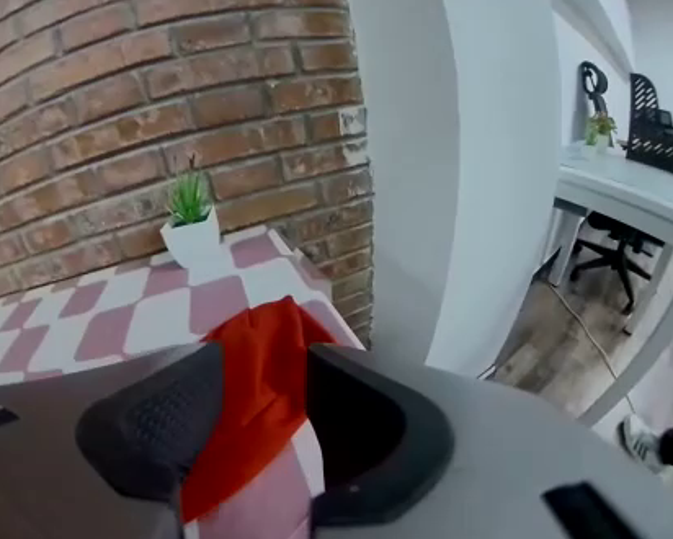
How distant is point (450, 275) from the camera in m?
0.412

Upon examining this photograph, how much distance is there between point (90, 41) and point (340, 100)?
417 mm

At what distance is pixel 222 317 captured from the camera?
22.9 centimetres

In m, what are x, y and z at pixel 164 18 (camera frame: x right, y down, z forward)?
(-0.218, -0.351, 0.177)

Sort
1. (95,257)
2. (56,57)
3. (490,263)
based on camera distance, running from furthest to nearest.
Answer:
(490,263), (95,257), (56,57)

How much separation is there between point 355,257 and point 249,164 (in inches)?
12.09

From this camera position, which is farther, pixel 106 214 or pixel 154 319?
pixel 106 214

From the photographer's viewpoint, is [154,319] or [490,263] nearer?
[154,319]

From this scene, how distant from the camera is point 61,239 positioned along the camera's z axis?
9.42 inches

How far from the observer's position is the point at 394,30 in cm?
26.9

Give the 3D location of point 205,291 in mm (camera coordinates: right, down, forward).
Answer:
(-150, 30, 261)

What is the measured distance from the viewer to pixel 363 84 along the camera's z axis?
374mm

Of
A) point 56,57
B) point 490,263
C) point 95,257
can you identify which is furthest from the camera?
point 490,263

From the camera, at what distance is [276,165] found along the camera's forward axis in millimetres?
376

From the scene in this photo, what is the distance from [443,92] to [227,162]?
0.326 meters

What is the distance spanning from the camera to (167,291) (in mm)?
260

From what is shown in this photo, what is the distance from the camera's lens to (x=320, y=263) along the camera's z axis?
521mm

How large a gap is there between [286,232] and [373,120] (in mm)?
261

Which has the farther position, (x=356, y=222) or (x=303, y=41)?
(x=356, y=222)

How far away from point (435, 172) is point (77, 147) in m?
0.538

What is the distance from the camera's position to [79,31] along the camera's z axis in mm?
116

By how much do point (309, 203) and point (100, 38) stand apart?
0.441 meters

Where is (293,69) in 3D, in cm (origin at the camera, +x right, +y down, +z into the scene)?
(-5.1, -31.5, 31.0)
